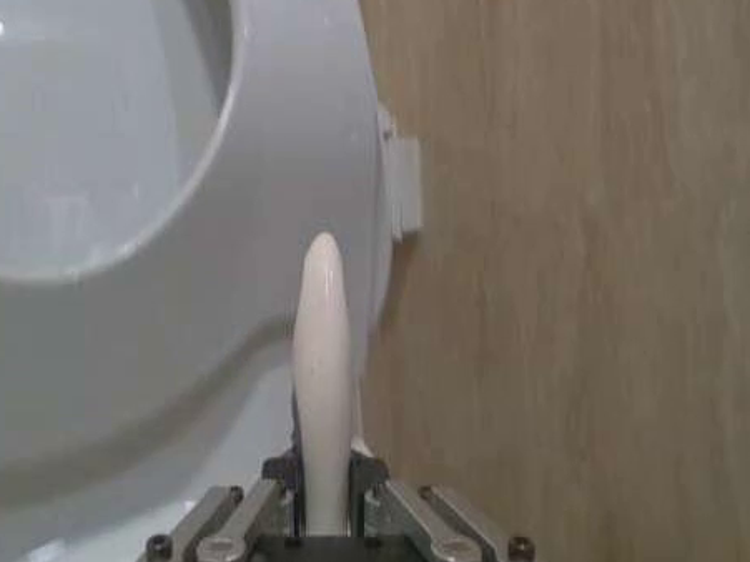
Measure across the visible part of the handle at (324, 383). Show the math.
Real span ≈ 2.0 cm
Edge pixels: (295, 386), (353, 382)
Span in the image = √((353 - 295)² + (386 - 382)²) = 58 px
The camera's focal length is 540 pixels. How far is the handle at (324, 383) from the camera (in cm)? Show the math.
Depth = focal length · real span / span in the image = 540 · 2.0 / 58 = 18.6 cm
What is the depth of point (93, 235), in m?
0.294
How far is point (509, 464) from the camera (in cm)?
63.0
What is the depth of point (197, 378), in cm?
25.3
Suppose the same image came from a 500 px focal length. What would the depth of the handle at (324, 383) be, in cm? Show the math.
Depth = focal length · real span / span in the image = 500 · 2.0 / 58 = 17.2 cm
